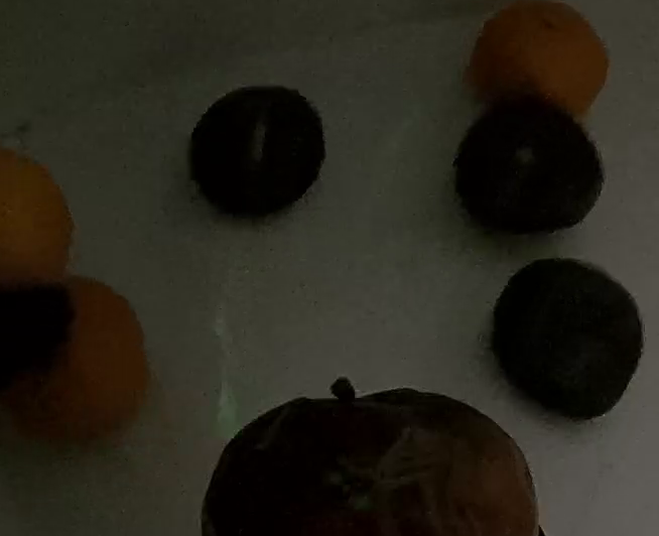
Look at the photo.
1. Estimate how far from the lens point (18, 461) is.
around 7.0 inches
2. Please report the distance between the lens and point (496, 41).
around 7.5 inches
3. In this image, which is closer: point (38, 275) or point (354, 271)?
point (38, 275)
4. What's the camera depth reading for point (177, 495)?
around 6.7 inches
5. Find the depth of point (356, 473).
around 3.3 inches
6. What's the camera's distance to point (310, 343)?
around 7.2 inches
